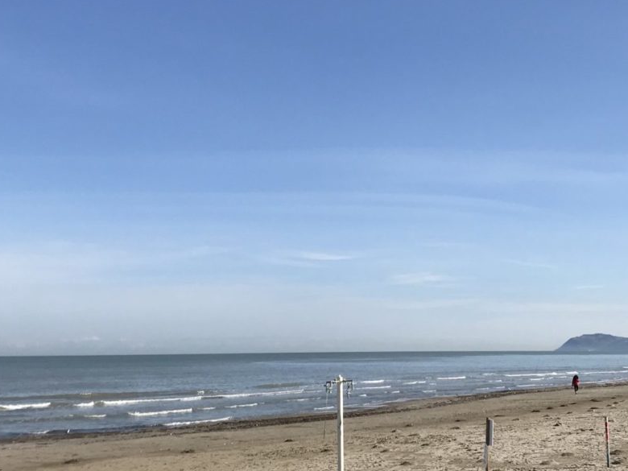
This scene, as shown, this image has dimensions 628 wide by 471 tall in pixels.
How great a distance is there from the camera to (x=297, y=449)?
25.4 metres

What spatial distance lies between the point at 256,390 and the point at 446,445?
4274cm

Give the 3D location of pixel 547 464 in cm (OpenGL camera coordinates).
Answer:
(539, -527, -1878)

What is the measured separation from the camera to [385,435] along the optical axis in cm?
2819

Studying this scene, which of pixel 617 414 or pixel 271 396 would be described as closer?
pixel 617 414

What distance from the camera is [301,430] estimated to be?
32.1 meters

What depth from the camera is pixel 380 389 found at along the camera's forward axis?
209 ft

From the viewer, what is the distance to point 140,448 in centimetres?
2857

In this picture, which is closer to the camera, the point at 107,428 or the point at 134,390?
the point at 107,428

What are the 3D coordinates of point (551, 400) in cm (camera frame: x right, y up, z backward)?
(1315, -913, -4477)

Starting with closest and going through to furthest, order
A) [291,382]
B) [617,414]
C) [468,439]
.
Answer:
1. [468,439]
2. [617,414]
3. [291,382]

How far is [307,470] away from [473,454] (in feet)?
14.1

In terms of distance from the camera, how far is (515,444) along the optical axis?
898 inches

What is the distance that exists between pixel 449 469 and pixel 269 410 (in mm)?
26450

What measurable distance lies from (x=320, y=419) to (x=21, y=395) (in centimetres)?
3454

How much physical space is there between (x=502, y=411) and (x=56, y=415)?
23036 millimetres

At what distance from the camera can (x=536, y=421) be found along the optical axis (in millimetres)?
30635

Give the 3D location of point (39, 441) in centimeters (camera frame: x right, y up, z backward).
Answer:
(-1005, -764, -3237)

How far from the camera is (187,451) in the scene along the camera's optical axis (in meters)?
27.0

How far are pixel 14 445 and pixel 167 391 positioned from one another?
114 ft

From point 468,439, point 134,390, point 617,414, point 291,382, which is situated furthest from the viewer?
point 291,382

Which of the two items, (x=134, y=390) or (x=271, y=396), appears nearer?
(x=271, y=396)

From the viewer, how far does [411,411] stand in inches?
1602
